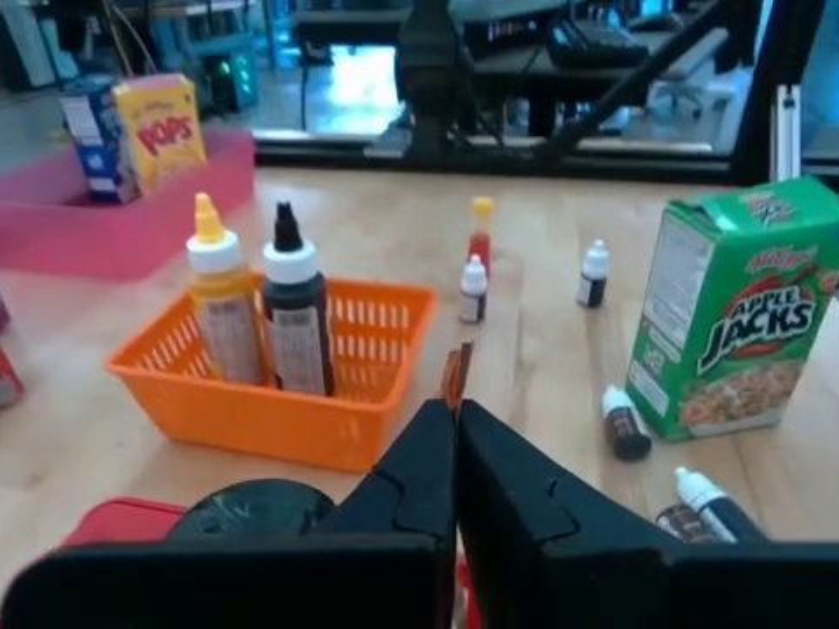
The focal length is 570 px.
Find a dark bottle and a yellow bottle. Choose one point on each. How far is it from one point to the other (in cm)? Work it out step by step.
Dark bottle: at (294, 294), depth ≈ 29.4 cm
Yellow bottle: at (221, 287), depth ≈ 30.7 cm
Gap across the image ≈ 4.3 cm
Depth gap = 30.7 − 29.4 = 1.3 cm
Total distance = √(gap across the image² + depth gap²) = √(4.3² + 1.3²) = 4.5 cm
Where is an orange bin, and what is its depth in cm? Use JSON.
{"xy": [259, 420], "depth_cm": 27.7}
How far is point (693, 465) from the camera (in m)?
0.29
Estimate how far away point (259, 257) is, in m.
0.51
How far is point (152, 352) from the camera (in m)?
0.31
